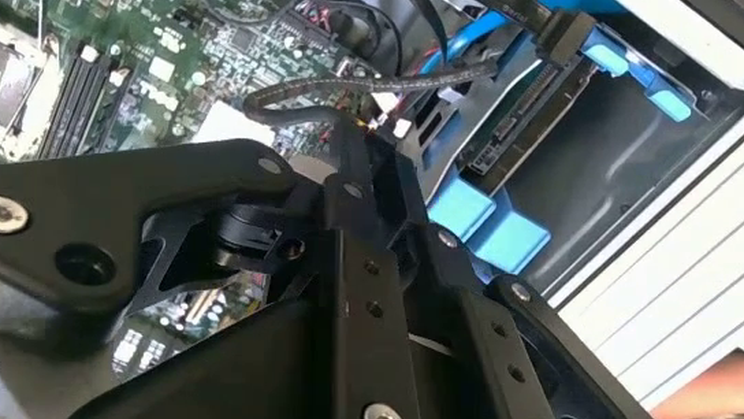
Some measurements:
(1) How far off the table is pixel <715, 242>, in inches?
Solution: 0.0 inches
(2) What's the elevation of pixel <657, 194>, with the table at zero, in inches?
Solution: 6.3 inches
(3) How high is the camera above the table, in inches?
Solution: 13.5 inches
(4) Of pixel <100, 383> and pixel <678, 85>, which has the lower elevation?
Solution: Pixel <678, 85>
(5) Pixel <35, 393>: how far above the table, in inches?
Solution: 11.9 inches
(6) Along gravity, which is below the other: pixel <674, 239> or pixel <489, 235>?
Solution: Pixel <674, 239>
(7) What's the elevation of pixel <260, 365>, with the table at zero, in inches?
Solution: 11.5 inches
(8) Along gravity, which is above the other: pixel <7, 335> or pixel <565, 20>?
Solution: Pixel <7, 335>
